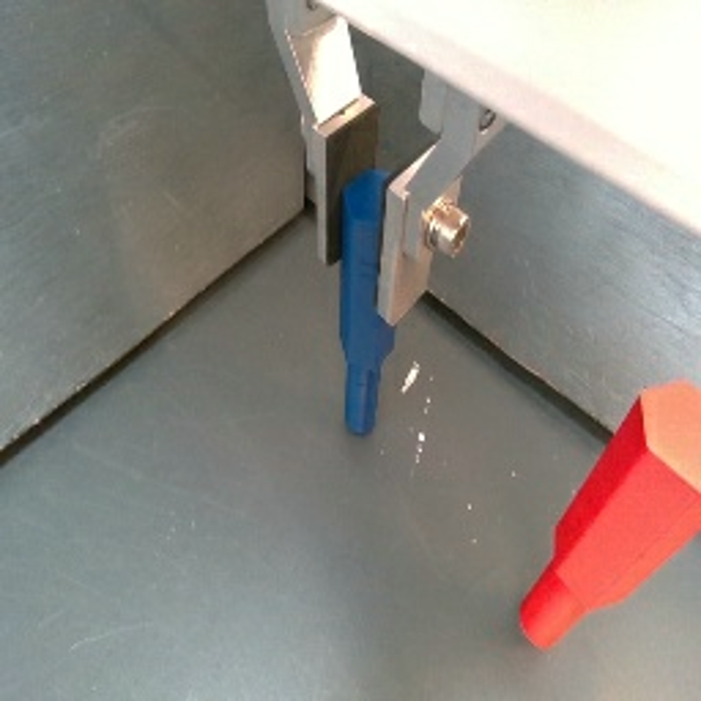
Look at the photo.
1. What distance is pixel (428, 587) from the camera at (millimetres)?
I'd estimate 174 millimetres.
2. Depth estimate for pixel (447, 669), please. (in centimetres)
Close to 15.9 centimetres.
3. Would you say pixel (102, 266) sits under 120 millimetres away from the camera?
no
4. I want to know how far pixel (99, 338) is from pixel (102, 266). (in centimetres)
2.8 centimetres
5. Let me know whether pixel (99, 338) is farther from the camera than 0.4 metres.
no
